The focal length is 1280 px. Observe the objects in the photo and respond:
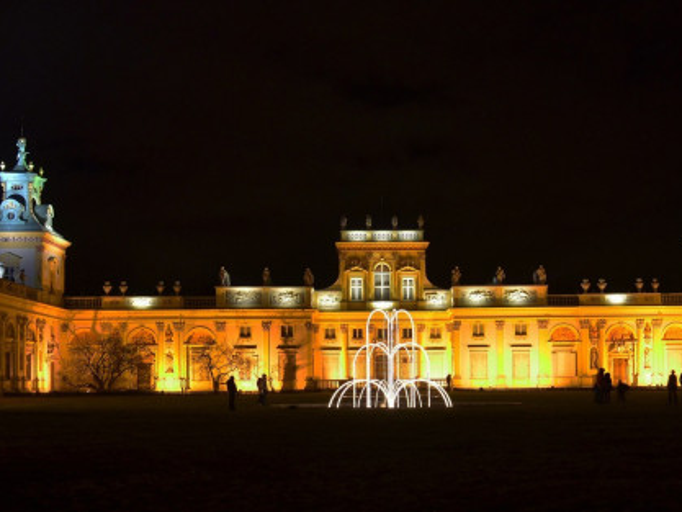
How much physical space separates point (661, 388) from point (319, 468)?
61.1 meters

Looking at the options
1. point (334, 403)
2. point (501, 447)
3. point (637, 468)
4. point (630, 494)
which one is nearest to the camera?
point (630, 494)

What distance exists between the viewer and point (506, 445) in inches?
778

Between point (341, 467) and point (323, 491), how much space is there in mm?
2711

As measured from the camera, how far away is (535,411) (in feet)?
115

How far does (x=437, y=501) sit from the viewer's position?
41.7 ft

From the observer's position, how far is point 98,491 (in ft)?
45.7

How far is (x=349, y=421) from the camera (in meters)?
29.8

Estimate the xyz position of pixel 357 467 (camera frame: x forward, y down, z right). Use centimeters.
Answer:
(1635, 270, 21)

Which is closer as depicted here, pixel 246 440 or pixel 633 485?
pixel 633 485

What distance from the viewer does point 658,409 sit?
35284 mm

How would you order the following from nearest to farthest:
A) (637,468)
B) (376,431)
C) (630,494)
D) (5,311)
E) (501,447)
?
(630,494), (637,468), (501,447), (376,431), (5,311)

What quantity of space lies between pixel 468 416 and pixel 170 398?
30.4 metres

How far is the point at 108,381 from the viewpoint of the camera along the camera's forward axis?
7538 cm

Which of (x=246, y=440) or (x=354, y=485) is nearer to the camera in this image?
(x=354, y=485)

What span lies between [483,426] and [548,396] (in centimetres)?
2992

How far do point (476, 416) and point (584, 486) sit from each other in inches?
721

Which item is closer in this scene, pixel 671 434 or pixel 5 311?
pixel 671 434

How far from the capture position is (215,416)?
3390cm

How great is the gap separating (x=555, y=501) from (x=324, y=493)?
8.19 feet

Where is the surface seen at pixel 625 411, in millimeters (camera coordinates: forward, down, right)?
(34171, 4196, 7684)

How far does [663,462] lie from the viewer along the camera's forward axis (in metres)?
16.4

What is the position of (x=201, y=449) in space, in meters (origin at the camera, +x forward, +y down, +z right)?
(19.86, 2.99, -2.15)
